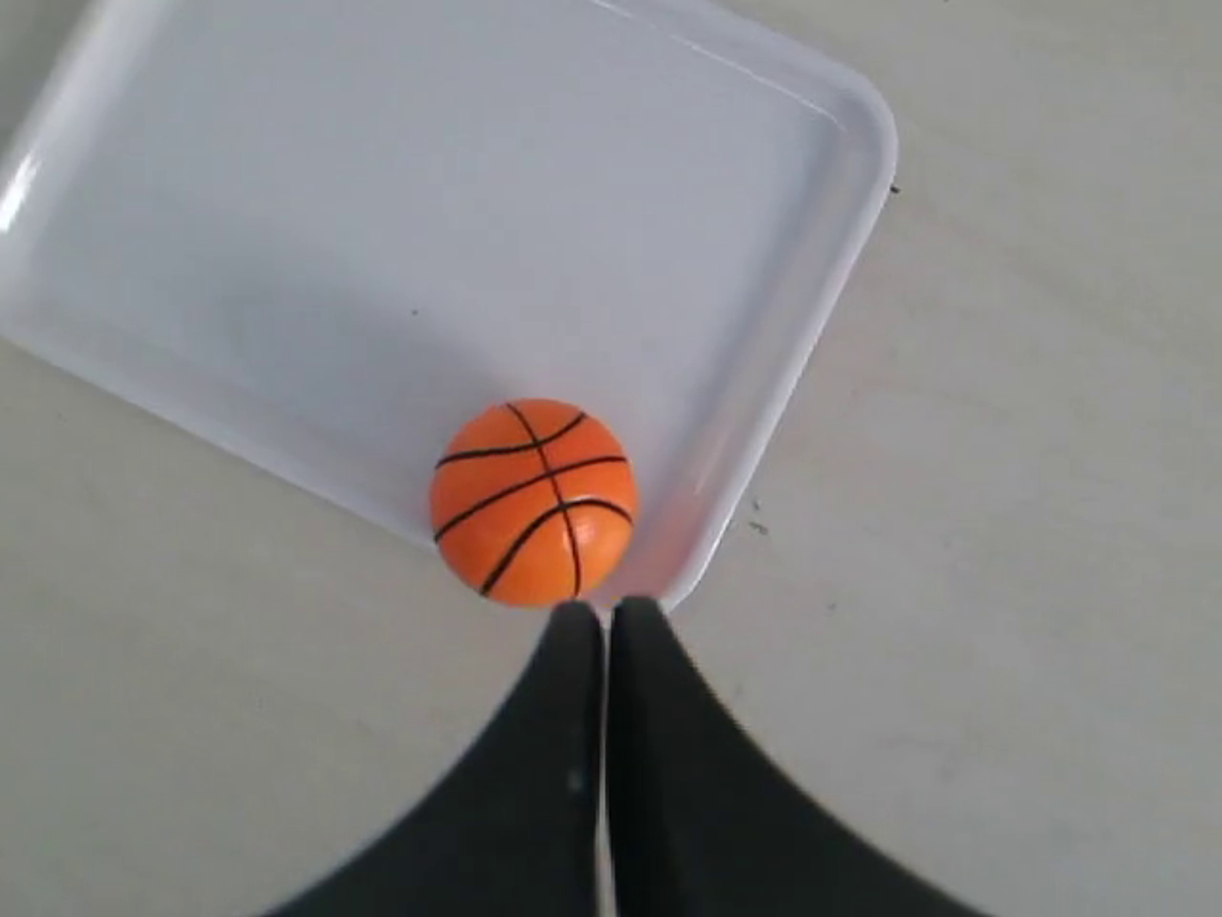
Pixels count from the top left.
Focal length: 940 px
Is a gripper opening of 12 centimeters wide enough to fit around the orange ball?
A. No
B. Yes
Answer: B.
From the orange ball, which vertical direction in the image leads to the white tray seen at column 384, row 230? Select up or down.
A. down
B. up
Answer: B.
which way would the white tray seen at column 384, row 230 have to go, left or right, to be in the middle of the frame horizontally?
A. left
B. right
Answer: B.
